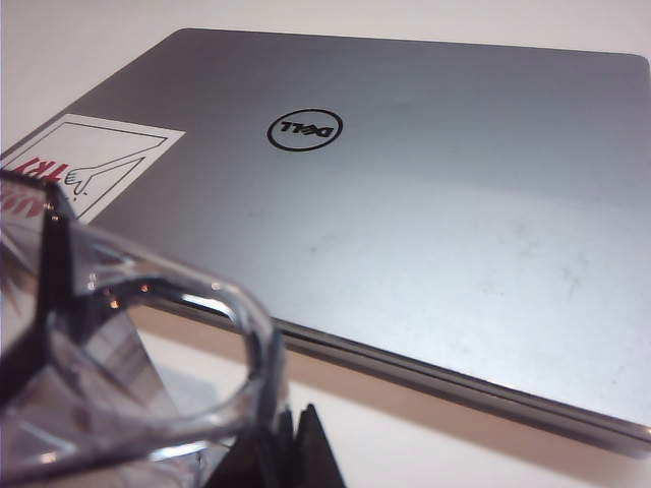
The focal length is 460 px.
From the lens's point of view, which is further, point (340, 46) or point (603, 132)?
point (340, 46)

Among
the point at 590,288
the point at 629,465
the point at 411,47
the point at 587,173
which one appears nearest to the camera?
the point at 629,465

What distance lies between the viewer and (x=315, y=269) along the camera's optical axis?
0.175 meters

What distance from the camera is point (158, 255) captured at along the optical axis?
0.623 ft

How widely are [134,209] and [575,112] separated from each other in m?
0.215

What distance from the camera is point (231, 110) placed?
10.49 inches

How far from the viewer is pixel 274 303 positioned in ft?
0.545

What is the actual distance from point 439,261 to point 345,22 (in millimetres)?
297

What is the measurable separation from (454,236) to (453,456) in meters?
0.078

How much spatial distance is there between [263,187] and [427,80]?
0.121 meters

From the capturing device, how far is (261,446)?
0.083m

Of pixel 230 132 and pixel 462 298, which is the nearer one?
pixel 462 298

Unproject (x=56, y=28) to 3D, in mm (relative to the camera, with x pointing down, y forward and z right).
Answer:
(-215, 466, -277)

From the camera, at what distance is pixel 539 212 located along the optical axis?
18.2 cm

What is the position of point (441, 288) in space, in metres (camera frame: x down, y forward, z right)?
(0.016, 0.162, 0.039)

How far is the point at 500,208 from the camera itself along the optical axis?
18.6cm

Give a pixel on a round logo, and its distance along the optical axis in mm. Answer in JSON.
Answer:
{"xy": [303, 128], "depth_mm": 244}

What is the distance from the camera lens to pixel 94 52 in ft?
1.336
